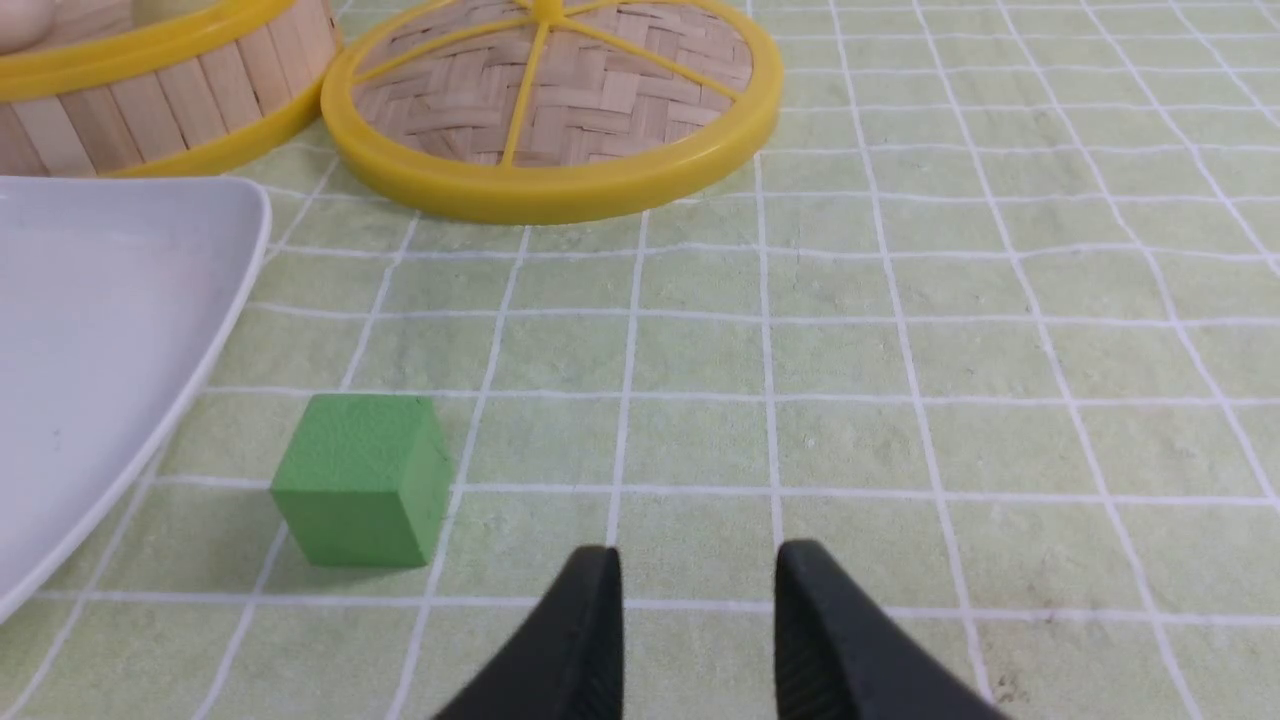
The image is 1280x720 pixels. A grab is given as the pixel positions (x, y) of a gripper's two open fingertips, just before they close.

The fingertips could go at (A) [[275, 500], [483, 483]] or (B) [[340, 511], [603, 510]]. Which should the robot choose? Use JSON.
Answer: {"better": "A", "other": "finger_hits_object"}

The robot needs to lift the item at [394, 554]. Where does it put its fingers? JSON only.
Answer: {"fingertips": [[253, 490], [508, 496]]}

